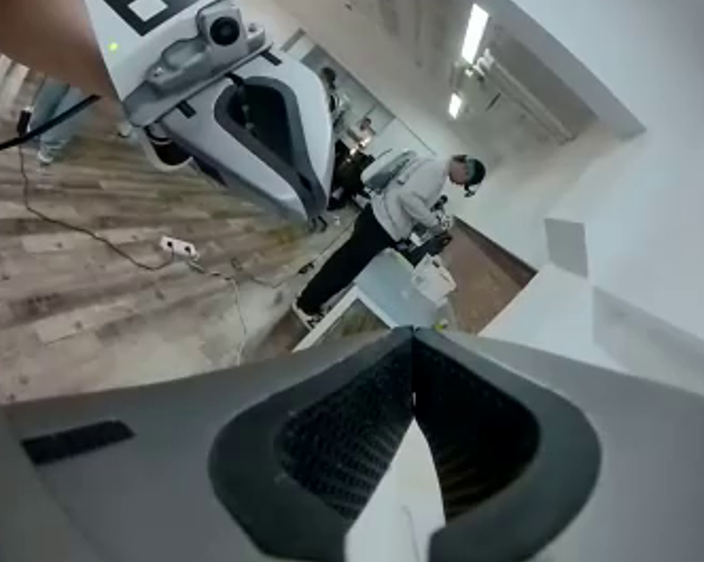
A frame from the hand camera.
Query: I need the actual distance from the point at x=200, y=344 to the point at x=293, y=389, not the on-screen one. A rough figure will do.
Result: The distance of the point at x=200, y=344 from the point at x=293, y=389 is about 68 inches.
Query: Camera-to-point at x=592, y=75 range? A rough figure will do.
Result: Seen from the camera, the point at x=592, y=75 lies at a depth of 32 inches.
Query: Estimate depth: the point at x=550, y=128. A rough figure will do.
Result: The point at x=550, y=128 sits 100 inches from the camera.
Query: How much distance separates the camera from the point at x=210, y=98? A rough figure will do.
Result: Measured from the camera, the point at x=210, y=98 is 6 inches away.
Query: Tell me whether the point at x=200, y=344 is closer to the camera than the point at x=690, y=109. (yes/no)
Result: No.
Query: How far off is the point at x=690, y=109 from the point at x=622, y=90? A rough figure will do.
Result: The distance separating the point at x=622, y=90 and the point at x=690, y=109 is roughly 15 inches.
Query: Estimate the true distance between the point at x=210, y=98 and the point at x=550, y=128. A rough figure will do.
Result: The point at x=550, y=128 lies at a distance from the point at x=210, y=98 of about 134 inches.
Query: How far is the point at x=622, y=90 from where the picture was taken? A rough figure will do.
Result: From the viewpoint of this photo, the point at x=622, y=90 is 32 inches away.
